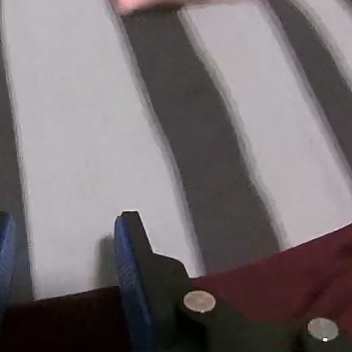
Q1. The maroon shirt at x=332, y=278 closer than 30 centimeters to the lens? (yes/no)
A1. Yes

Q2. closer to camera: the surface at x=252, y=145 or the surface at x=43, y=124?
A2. The surface at x=43, y=124

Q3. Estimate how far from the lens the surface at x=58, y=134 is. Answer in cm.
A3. Approximately 16.0 centimeters

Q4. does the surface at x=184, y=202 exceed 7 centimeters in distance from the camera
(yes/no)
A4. Yes

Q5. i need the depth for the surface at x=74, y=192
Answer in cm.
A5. Approximately 15.1 centimeters

